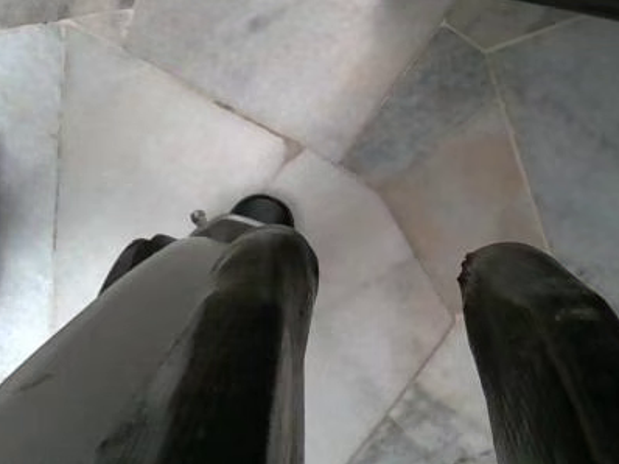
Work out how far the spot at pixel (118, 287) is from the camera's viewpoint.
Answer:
About 18.1 cm.
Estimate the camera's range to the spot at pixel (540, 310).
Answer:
About 7.1 cm.
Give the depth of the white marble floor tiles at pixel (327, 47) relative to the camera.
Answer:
About 60.0 cm.
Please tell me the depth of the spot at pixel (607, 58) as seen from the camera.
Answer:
About 60.7 cm.
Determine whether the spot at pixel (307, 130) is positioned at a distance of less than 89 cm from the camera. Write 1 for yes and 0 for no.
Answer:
1
